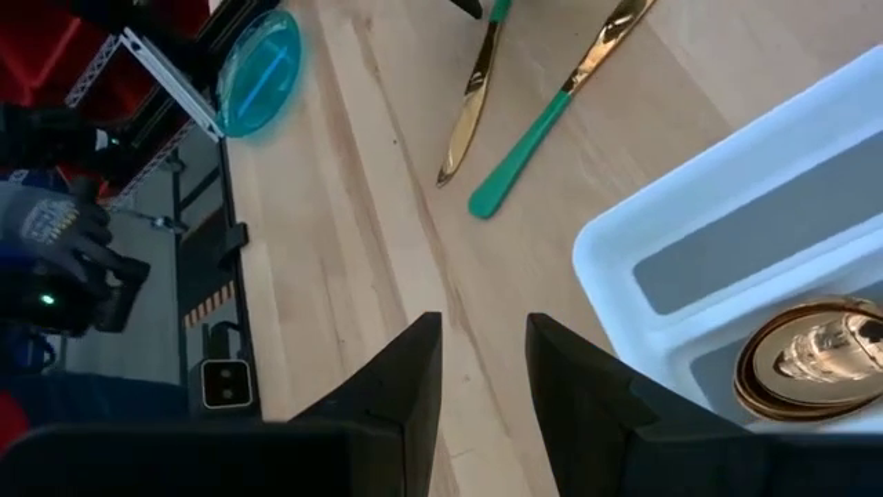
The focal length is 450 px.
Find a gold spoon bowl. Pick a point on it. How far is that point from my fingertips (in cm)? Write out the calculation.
Where the fingertips would meet: at (486, 327), depth ≈ 10.9 cm
Gold spoon bowl: at (813, 361), depth ≈ 17.5 cm
Ahead = object depth − fingertip depth = 17.5 − 10.9 = 6.6 cm
Right of the fingertips ≈ 13.6 cm
Down from the fingertips ≈ 2.5 cm
Total distance = √(ahead² + right² + down²) = √(6.6² + 13.6² + 2.5²) = 15.3 cm
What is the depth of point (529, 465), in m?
0.258
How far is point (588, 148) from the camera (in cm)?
27.7
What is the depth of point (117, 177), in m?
0.704
